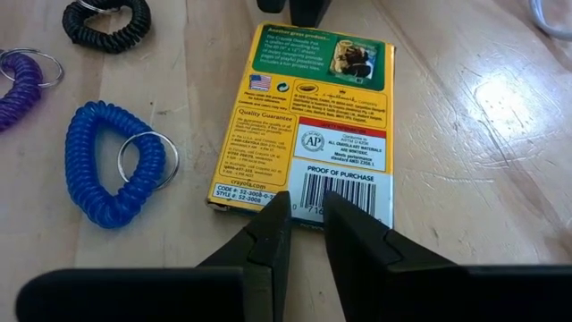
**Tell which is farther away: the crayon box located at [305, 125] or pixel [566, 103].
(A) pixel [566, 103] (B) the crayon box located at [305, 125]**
A

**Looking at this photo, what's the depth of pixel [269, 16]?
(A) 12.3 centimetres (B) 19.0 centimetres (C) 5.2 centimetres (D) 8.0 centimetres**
B

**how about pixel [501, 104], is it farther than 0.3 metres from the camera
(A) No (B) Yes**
A

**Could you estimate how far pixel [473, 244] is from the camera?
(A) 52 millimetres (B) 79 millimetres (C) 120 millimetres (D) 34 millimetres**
C

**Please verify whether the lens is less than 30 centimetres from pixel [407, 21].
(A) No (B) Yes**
B

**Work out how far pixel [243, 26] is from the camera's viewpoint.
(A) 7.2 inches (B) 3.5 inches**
A

